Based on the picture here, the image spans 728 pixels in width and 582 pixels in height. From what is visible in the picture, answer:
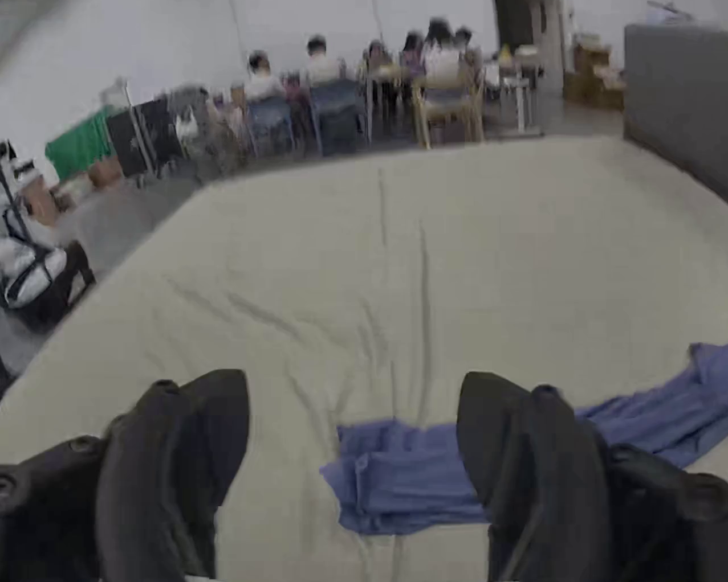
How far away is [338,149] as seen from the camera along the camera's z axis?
3.49m

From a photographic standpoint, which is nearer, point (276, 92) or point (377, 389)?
point (377, 389)

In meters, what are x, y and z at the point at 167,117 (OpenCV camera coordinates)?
(-3.382, -2.834, 4.303)

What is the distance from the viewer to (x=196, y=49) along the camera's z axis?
457.8cm

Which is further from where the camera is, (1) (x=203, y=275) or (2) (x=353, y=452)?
(1) (x=203, y=275)

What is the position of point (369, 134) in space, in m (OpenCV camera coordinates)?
(0.072, -1.756, 3.347)

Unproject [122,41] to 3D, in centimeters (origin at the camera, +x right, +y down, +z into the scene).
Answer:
(-539.8, -520.9, 425.3)

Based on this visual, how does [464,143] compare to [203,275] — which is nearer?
[203,275]

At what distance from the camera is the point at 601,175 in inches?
31.69

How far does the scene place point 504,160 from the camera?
1.01m

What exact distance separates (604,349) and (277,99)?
138.56 inches

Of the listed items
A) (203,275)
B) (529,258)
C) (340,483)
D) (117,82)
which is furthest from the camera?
(117,82)

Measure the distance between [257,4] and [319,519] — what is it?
678.0 centimetres

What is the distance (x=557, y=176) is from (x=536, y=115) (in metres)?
3.99

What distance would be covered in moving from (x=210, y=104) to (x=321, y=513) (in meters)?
4.09

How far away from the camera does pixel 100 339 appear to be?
2.020 ft

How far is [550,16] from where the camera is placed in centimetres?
398.2

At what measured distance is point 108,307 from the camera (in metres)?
0.72

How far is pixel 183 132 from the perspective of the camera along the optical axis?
299.6 cm

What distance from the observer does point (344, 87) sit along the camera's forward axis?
100.37 inches

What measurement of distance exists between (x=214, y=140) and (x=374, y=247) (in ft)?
11.67

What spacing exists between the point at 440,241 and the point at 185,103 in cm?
357.8

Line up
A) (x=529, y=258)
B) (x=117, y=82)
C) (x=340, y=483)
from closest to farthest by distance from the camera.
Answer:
(x=340, y=483), (x=529, y=258), (x=117, y=82)
